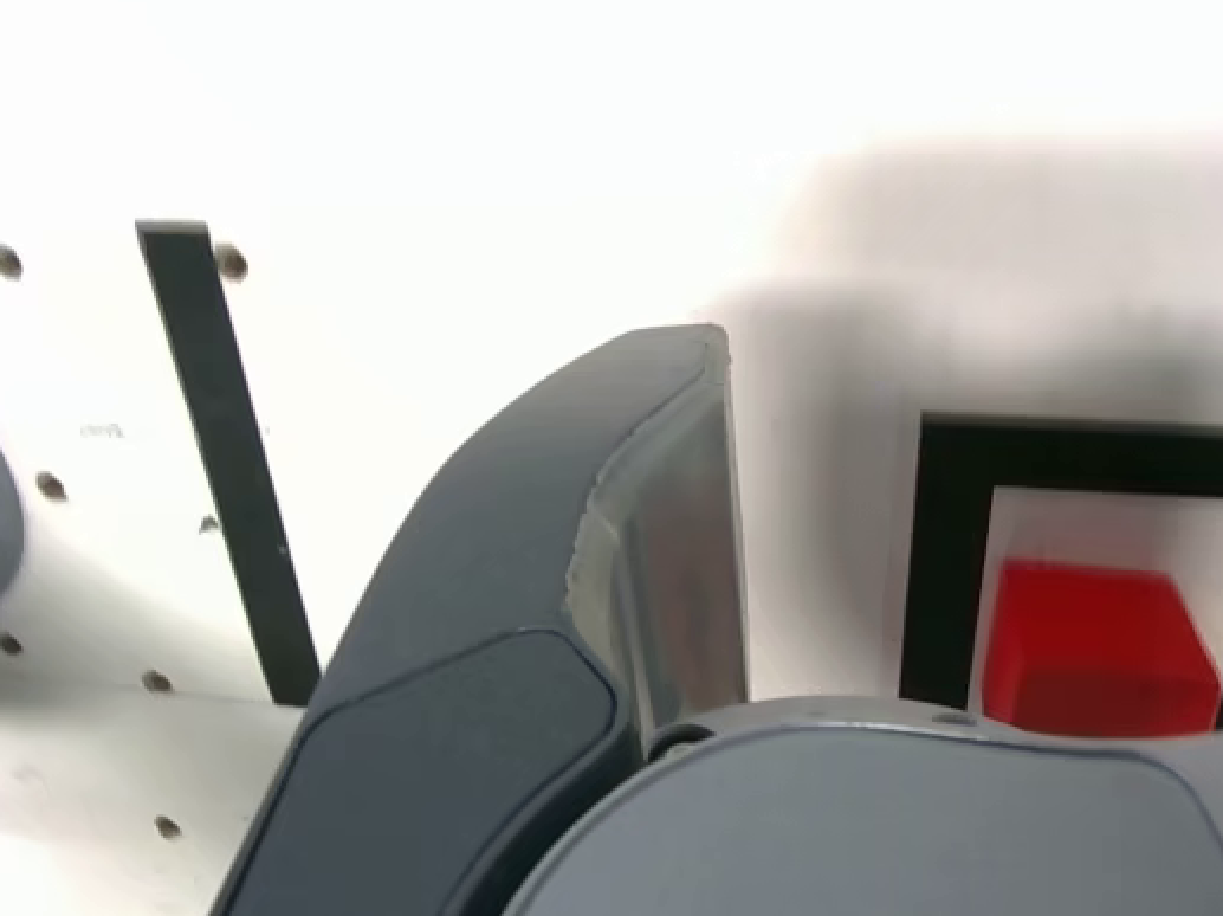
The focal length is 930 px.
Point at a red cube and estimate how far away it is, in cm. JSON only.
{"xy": [1094, 649], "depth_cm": 19.3}
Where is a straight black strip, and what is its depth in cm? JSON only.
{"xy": [173, 247], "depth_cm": 22.6}
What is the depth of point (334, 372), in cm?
23.3
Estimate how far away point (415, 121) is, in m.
0.204
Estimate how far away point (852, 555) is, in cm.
23.0
